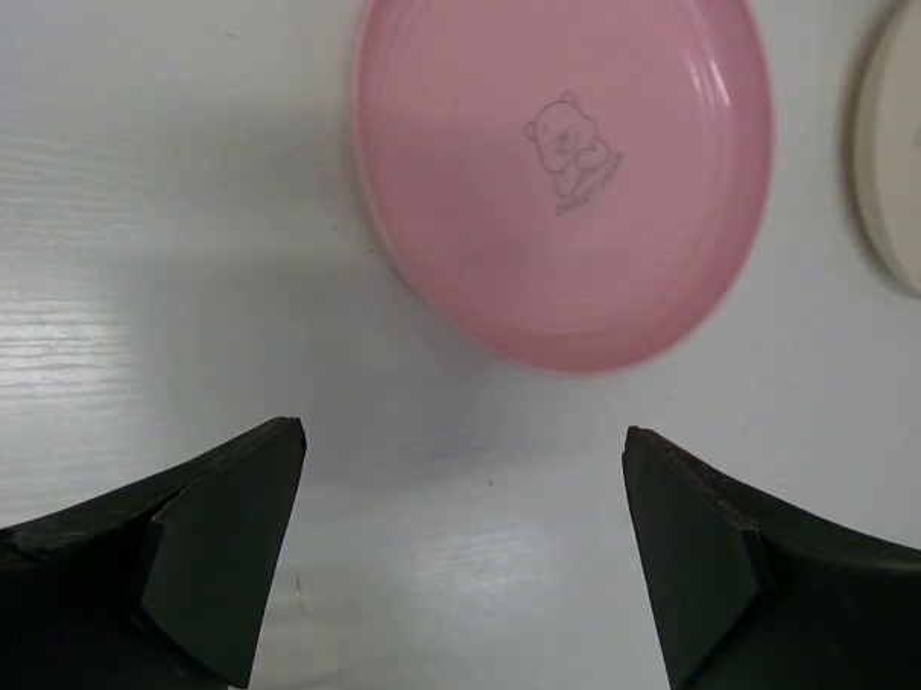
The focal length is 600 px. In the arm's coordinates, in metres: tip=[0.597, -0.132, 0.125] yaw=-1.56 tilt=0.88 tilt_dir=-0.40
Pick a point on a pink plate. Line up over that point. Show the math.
Pink plate: pixel (566, 155)
Going straight down, the gripper lands at: (359, 389)
Error right in the image ≈ 0.092 m
Error up in the image ≈ 0.100 m
Image right, in the arm's axes = (cos(yaw), sin(yaw)) = (cos(-1.56), sin(-1.56)) = (0.011, -1.000)
Image up, in the arm's axes = (-sin(yaw), cos(yaw)) = (1.000, 0.011)
Move = error right × image right + error up × image up = 0.092 × (0.011, -1.000) + 0.100 × (1.000, 0.011) = (0.101, -0.091) m
New position = tip + move = (0.597, -0.132) + (0.101, -0.091) = (0.698, -0.223) m
Length of the move = √(0.101² + (-0.091)²) = 0.136 m
Lined up to begin with (within 0.02 m)? 0.136 ≥ 0.02, so no
